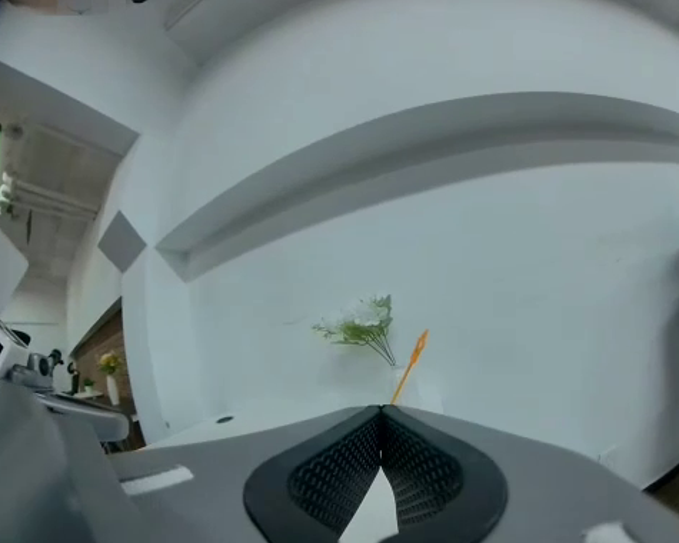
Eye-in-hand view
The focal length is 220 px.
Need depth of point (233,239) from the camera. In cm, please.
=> Somewhere near 82.6 cm.
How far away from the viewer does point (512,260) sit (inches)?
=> I'd say 17.3 in.
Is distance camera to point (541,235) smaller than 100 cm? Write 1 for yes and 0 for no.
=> 1
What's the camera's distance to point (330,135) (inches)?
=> It's roughly 21.0 in from the lens.
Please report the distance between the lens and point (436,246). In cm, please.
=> Approximately 52.5 cm.
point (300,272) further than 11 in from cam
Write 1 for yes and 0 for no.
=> 1
